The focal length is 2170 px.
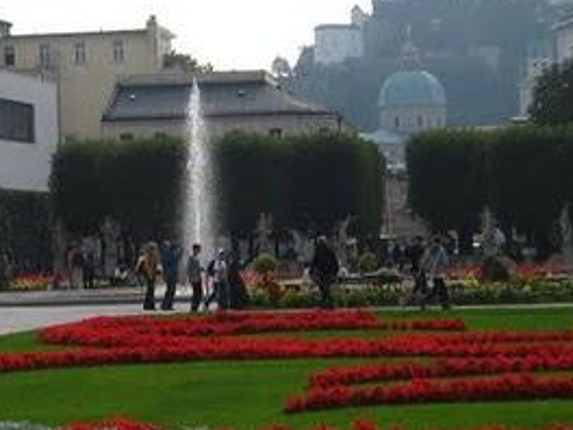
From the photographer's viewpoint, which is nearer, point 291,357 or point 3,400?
point 3,400

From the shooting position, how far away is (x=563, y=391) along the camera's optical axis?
21.1 metres

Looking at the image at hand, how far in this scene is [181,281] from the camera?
6887cm

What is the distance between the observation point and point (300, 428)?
60.2 feet

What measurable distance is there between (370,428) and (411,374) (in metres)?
7.92

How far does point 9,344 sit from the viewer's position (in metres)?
32.5

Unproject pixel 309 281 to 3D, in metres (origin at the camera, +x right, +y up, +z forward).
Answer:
(0.58, -1.70, 55.56)

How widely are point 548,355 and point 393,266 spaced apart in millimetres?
46550

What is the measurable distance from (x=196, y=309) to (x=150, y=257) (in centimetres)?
196

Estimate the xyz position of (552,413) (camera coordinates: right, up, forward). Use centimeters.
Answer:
(237, -177, 1935)

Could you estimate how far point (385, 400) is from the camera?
68.3ft

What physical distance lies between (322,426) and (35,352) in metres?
11.2

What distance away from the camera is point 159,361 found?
27705mm

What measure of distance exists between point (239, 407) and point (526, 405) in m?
2.73

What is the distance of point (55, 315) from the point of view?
148ft

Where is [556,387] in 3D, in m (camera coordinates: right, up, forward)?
(2.64, -1.68, 21.19)

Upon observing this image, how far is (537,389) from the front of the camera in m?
21.1

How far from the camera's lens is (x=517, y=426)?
59.7 ft

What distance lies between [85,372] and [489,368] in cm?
508
